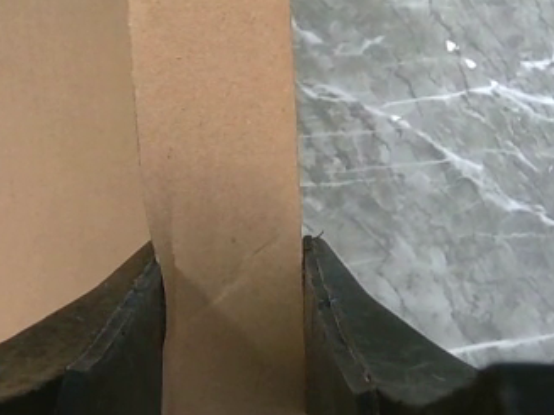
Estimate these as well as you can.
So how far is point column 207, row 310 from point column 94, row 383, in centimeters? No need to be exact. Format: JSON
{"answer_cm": 5}

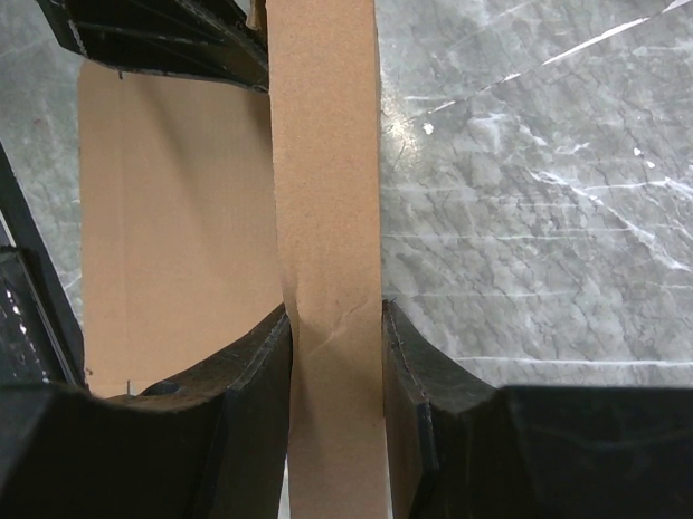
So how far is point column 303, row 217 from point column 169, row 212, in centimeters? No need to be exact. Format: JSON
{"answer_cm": 18}

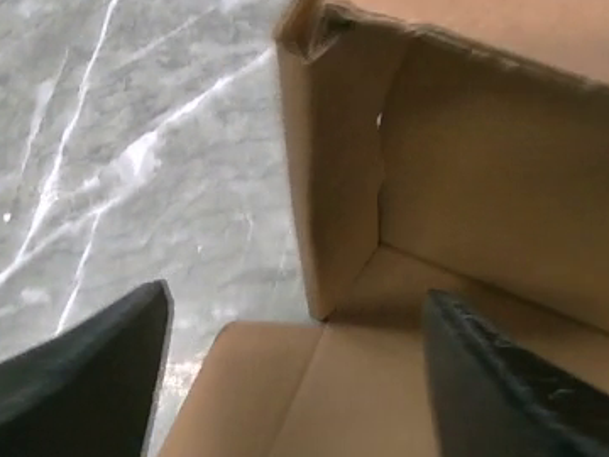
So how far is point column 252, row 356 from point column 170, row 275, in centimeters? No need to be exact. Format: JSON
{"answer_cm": 4}

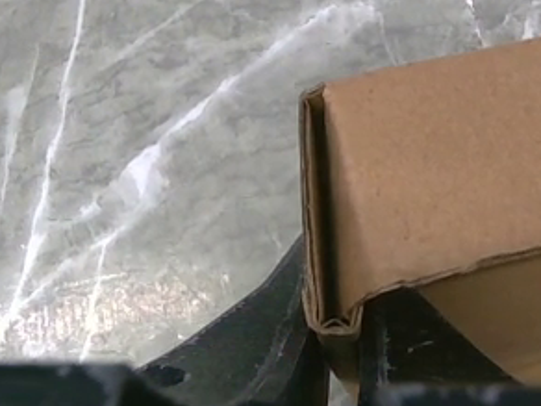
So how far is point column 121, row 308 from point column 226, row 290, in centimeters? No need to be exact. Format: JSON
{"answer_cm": 3}

